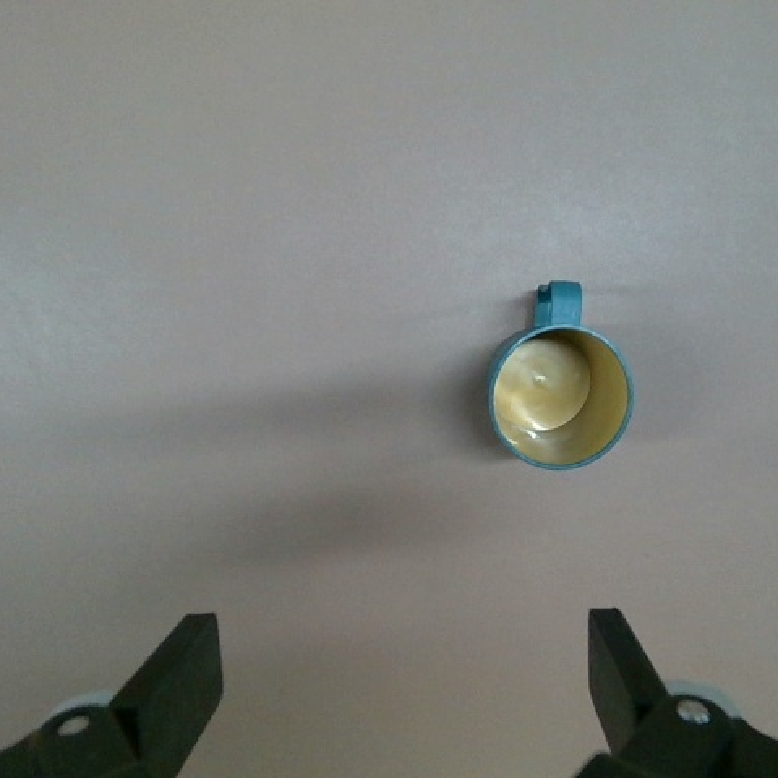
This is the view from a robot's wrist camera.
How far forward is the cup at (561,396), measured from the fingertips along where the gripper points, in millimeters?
279
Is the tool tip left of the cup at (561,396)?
Yes
